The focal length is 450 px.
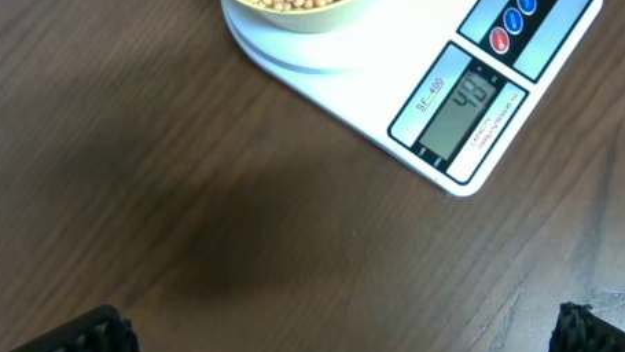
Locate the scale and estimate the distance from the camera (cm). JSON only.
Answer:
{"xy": [493, 84], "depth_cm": 25.0}

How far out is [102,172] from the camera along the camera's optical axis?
312 mm

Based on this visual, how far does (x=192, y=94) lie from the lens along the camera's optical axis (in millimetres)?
308

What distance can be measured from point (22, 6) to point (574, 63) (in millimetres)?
394

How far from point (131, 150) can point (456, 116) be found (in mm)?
214

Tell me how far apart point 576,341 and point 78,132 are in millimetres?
325

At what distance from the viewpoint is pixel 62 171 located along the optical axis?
318 millimetres

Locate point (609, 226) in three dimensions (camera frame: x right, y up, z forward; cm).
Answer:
(16.6, -2.8, 23.7)

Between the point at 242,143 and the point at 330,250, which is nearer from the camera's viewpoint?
the point at 330,250

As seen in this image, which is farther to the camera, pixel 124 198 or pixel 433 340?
pixel 124 198

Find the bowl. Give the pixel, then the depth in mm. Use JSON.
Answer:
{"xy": [302, 17], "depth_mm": 219}

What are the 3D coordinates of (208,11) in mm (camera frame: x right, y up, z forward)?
(-72, 115, 318)

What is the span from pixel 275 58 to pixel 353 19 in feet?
0.176

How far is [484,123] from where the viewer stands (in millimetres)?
248

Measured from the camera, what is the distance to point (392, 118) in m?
0.255

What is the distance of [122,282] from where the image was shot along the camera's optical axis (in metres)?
0.293

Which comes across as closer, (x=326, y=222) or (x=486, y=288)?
(x=486, y=288)

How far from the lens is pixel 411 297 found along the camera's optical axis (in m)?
0.253

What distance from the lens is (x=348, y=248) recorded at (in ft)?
0.873
